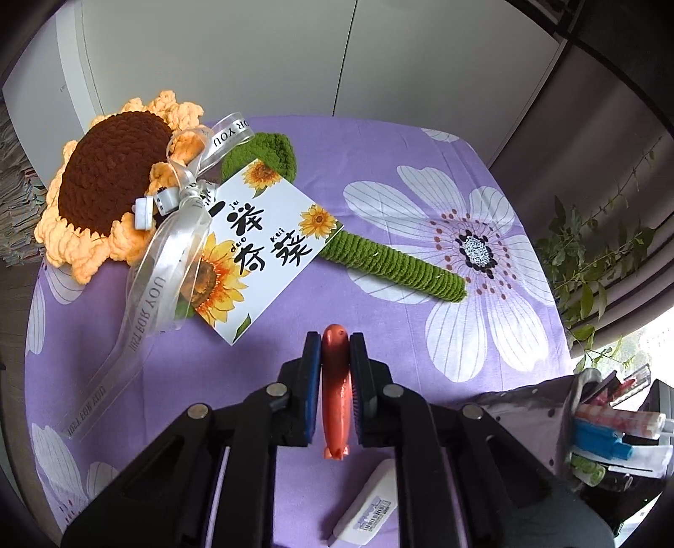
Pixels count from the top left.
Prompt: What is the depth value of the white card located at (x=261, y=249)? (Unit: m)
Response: That's 0.163 m.

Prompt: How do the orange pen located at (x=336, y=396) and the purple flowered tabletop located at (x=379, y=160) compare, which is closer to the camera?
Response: The orange pen is closer.

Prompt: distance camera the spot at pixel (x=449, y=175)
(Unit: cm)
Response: I'd estimate 28.4 cm.

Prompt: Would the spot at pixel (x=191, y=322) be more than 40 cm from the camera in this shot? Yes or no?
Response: no

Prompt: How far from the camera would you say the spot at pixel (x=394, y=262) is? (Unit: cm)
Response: Around 18.1 cm.

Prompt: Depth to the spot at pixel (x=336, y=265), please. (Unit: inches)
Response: It's 7.8 in away.

